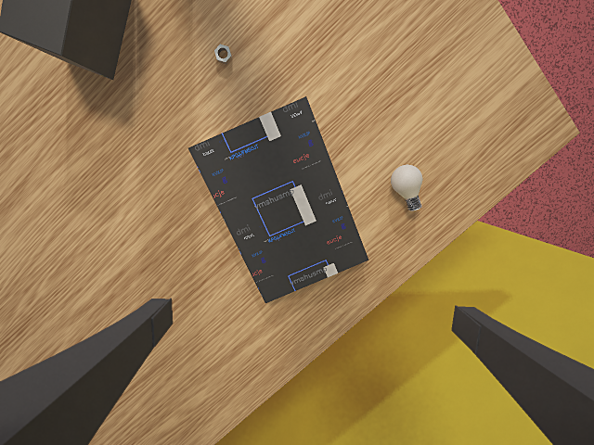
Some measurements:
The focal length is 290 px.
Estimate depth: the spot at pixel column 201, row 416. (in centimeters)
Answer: 42.9 cm.
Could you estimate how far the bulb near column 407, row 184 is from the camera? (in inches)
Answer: 13.3 in.
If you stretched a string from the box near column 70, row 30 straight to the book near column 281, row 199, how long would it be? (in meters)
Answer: 0.240 m.
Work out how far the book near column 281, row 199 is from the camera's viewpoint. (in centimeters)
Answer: 34.6 cm.
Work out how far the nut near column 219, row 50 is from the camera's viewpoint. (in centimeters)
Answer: 31.8 cm.
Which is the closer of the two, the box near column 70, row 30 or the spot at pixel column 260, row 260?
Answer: The box near column 70, row 30.
